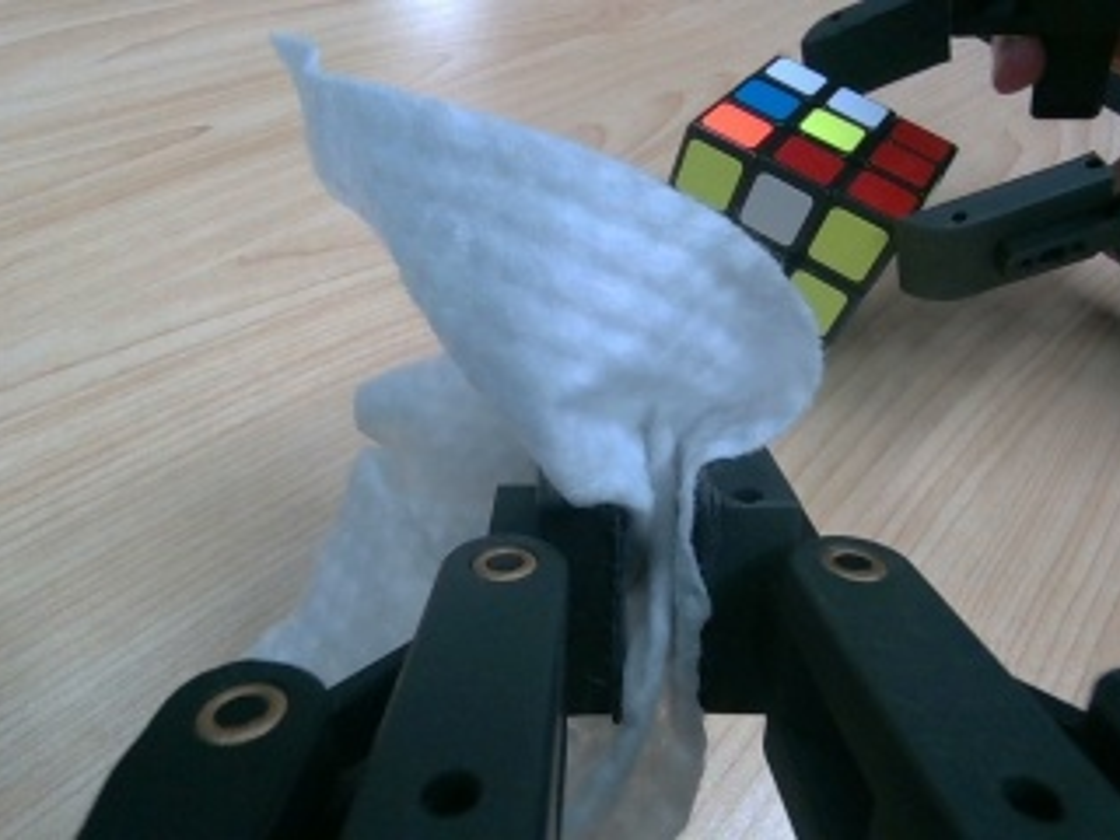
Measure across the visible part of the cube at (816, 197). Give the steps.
Real size ≈ 5.5 cm
Endpoints: (693, 120), (892, 245)
Size in pixels = √((892 - 693)² + (245 - 120)²) = 235 px
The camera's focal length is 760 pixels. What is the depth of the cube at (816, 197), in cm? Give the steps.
Depth = focal length × real size / size in pixels = 760 × 5.5 / 235 = 17.8 cm
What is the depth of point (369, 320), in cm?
19.3
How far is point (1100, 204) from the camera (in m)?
0.153
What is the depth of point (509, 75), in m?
0.285
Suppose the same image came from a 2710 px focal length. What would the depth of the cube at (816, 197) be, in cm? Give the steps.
Depth = focal length × real size / size in pixels = 2710 × 5.5 / 235 = 63.4 cm
